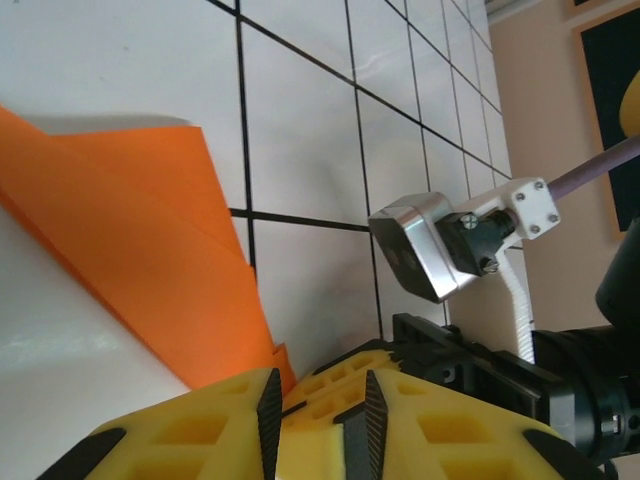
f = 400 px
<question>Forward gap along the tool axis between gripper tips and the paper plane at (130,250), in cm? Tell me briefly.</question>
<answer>About 4.9 cm along the axis.</answer>
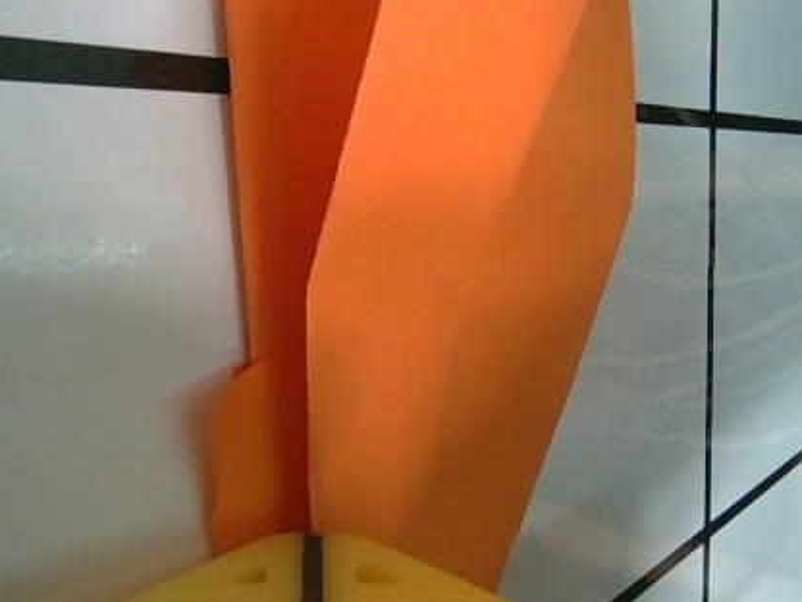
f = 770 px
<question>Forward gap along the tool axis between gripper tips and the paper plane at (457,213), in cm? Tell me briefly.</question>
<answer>About 3.0 cm along the axis.</answer>
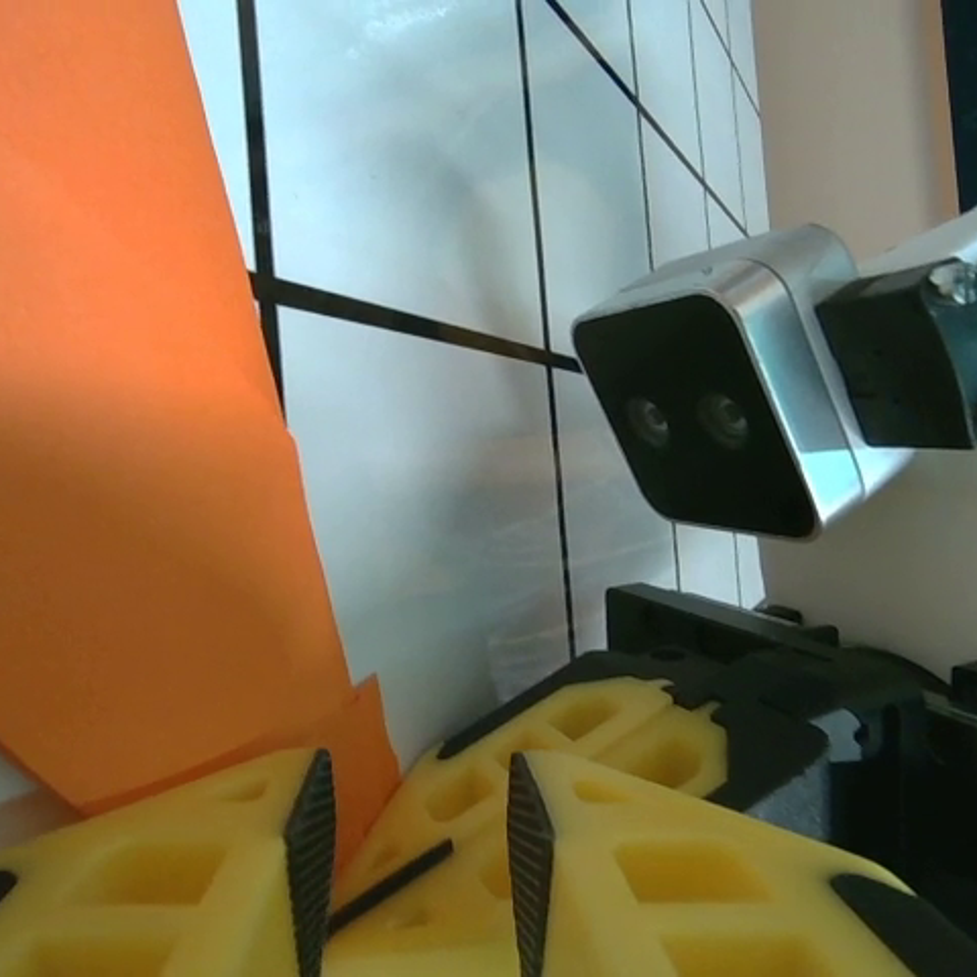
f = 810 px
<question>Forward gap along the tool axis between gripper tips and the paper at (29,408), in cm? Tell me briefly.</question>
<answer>About 0.9 cm along the axis.</answer>
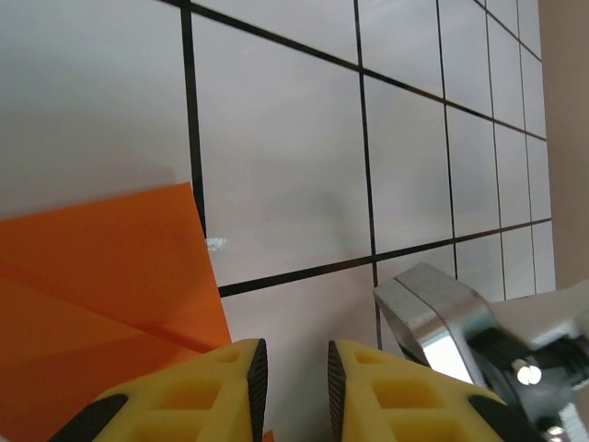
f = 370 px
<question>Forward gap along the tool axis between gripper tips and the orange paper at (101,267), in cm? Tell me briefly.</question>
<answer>About 1.6 cm along the axis.</answer>
